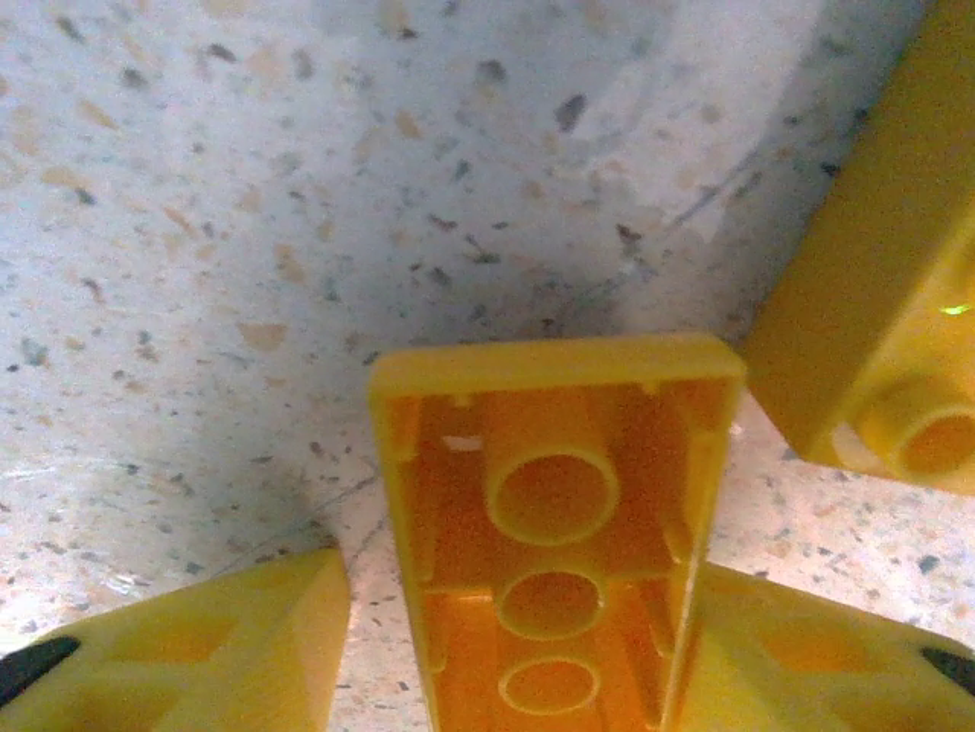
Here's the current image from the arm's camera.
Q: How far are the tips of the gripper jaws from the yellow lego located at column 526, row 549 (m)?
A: Around 0.031 m
